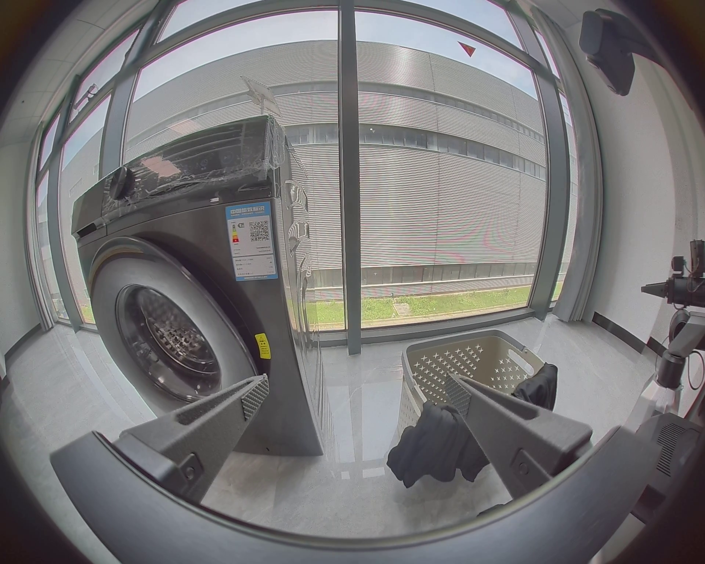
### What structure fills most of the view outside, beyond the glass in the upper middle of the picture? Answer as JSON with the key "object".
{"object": "building"}

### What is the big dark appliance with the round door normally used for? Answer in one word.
Laundry

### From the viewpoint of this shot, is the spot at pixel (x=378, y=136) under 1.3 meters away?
Yes.

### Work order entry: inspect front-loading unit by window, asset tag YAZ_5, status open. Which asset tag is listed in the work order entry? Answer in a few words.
YAZ_5

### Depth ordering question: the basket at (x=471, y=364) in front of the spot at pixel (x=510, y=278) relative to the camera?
Yes.

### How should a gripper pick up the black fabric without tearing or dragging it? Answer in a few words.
Pinch a fold gently, lift slowly

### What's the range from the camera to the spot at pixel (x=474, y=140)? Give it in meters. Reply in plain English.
The spot at pixel (x=474, y=140) sits 0.779 meters from the camera.

